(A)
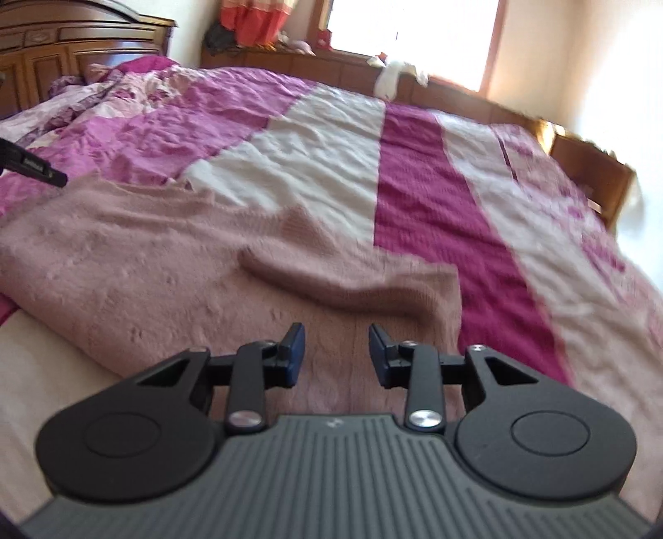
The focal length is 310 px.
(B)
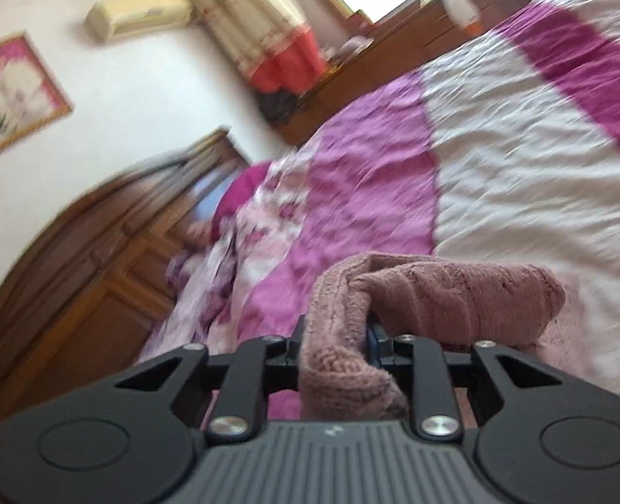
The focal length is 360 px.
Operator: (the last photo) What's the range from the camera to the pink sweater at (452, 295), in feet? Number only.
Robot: 0.5
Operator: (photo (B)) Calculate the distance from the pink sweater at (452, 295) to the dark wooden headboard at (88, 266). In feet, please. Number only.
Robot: 4.7
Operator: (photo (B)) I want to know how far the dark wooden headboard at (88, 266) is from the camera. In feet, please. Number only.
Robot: 4.0
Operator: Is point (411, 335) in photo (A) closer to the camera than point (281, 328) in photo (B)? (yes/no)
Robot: Yes
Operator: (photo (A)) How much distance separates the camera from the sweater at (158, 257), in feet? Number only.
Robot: 0.7
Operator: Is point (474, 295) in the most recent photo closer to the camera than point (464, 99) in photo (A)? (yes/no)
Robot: Yes
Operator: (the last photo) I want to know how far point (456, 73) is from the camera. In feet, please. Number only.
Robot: 2.7
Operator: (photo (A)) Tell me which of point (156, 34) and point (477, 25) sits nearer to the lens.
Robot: point (156, 34)
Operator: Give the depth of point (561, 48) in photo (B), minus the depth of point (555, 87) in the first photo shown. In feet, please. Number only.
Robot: -4.5
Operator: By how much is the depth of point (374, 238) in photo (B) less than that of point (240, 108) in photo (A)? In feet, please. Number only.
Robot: 0.5
